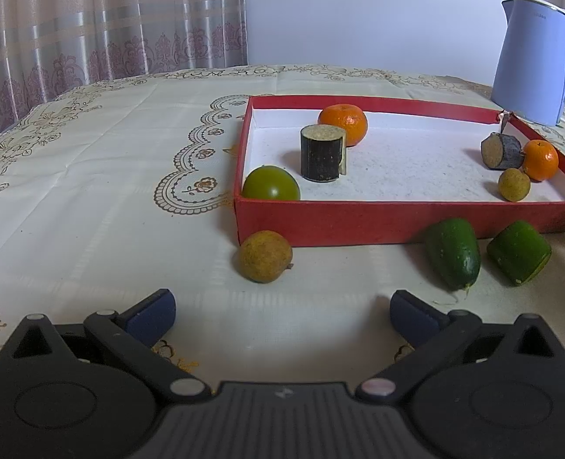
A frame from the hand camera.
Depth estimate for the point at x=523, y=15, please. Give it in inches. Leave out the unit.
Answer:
14.3
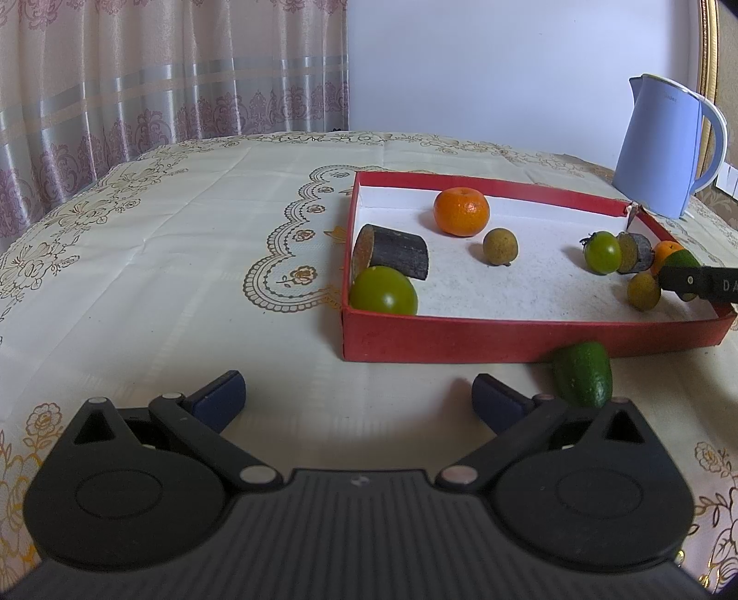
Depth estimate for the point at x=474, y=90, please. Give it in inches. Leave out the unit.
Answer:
38.4
